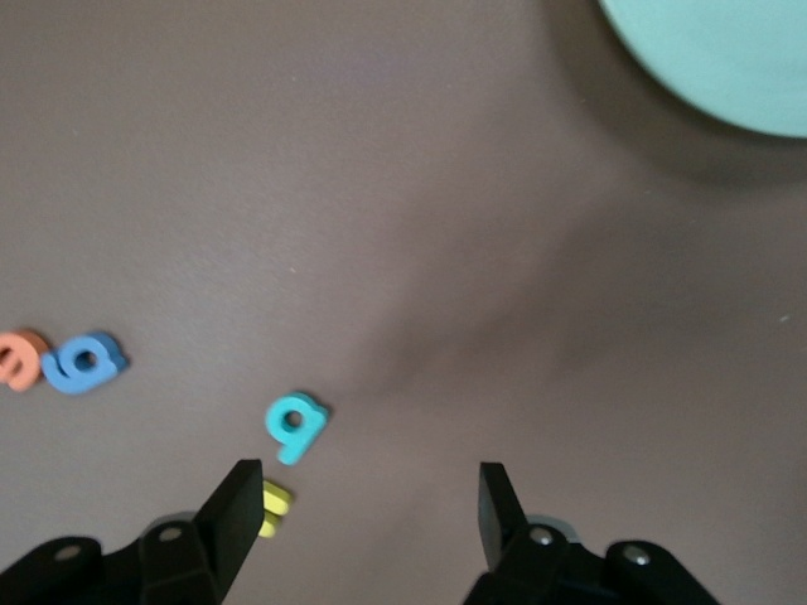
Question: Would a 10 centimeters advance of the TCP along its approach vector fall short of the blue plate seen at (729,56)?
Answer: no

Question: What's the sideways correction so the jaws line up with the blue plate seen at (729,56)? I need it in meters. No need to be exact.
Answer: I'd say 0.14 meters to the right.

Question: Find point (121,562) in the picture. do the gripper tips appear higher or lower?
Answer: The gripper tips are higher in the picture.

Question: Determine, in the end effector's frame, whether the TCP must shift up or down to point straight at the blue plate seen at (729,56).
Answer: Move the gripper up.

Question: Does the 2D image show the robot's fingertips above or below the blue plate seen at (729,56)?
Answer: The robot's fingertips appear below the blue plate seen at (729,56) in the 2D image.

